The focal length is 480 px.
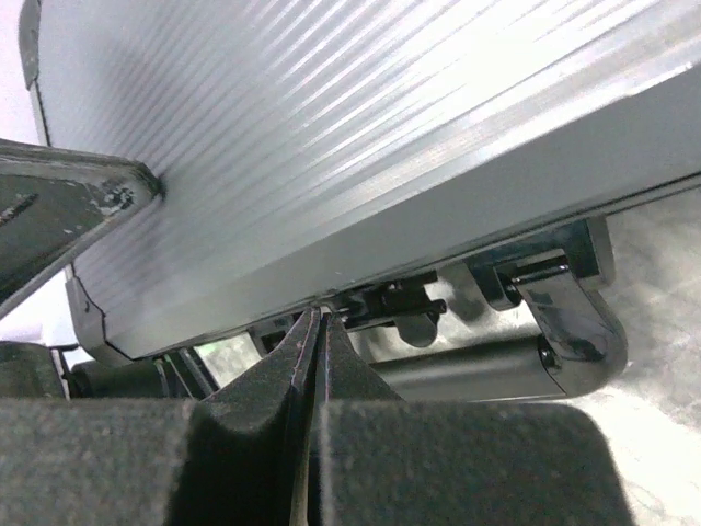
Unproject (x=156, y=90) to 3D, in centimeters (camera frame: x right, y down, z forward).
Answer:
(-6.8, -6.0, 16.4)

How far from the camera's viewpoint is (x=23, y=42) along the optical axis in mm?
257

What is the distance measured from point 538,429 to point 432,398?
0.556ft

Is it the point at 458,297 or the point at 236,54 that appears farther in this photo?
the point at 458,297

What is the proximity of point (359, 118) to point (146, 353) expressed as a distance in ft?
0.516

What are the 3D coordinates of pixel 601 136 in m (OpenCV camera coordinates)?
(0.040, -0.020, 0.077)

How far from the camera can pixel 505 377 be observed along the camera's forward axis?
0.171 metres

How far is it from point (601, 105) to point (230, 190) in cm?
9.9

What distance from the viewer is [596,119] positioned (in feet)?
0.247

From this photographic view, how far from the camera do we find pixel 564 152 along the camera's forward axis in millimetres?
81

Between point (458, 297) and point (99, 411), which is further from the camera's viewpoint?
point (458, 297)

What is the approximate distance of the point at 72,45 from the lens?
21.0 centimetres

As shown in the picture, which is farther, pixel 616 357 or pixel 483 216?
pixel 616 357

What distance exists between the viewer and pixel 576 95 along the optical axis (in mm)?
76

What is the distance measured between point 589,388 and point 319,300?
0.307ft

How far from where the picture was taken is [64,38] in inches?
8.58

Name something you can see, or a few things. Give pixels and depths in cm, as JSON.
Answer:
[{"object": "handle", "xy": [567, 329], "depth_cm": 14.4}, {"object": "lid", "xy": [359, 132], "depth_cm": 10.6}]

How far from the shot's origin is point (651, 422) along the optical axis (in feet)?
0.526
